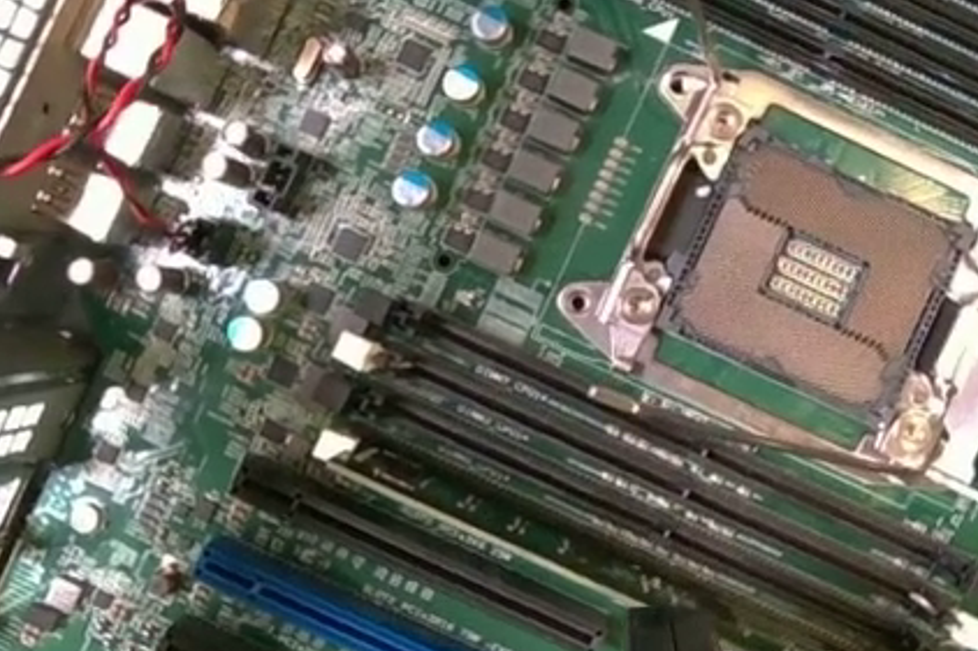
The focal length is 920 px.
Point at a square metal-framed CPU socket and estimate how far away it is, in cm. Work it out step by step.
Location: (816, 276)
Endpoints: (701, 225), (930, 330)
Apparent size = √((930 - 701)² + (330 - 225)²) = 252 px
Actual size ≈ 5.9 cm
Depth = focal length · actual size / apparent size = 920 · 5.9 / 252 = 21.5 cm
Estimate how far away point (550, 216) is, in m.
0.21
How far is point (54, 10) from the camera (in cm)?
17.6
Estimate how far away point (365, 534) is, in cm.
20.3
